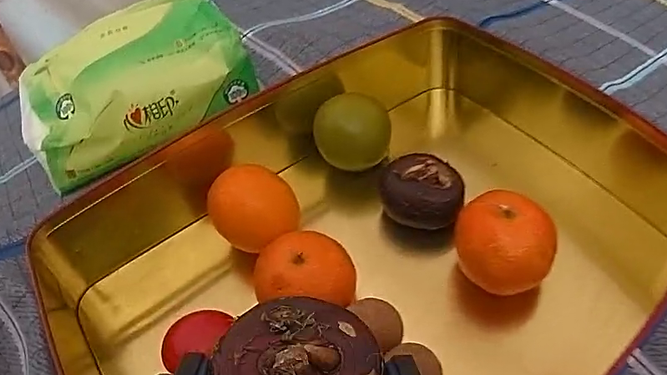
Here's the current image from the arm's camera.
Query: which way does the green fruit @ (351, 128) move in the image to get to the dark brown round fruit @ (420, 189), up or down? Answer in JSON.
Result: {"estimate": "down"}
Query: Does the dark brown round fruit @ (420, 189) come in narrower than 6 cm? Answer in JSON.
Result: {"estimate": true}
Query: For grasp planning: is the width of the green fruit @ (351, 128) more than 6 cm? Answer in JSON.
Result: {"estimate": false}
